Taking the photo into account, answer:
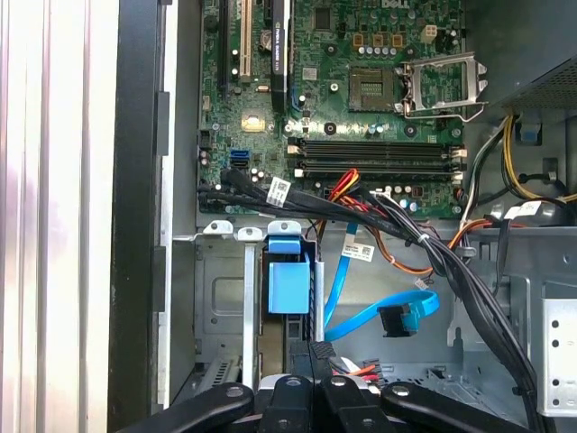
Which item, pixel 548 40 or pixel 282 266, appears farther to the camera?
pixel 548 40

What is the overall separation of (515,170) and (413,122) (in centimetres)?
11.1

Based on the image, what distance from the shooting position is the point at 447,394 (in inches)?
11.60

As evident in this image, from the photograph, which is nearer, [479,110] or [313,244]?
[313,244]

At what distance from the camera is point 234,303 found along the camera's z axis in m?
0.336

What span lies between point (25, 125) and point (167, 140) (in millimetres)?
259

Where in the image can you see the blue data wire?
(398, 320)

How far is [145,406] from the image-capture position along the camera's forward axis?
0.165 meters

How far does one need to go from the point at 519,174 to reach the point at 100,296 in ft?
1.371

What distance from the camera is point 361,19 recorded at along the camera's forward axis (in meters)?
0.333

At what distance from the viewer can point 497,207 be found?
1.102 ft

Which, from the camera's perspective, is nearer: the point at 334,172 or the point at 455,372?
the point at 334,172

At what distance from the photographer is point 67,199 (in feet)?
1.118

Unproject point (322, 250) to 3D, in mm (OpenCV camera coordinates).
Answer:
(34, 28, 339)

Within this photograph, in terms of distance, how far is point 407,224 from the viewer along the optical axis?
0.872ft

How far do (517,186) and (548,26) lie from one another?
0.121 metres

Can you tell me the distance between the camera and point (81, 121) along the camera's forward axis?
34.2 centimetres

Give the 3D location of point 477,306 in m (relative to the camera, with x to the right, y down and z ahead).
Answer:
(0.121, 0.054, 0.225)
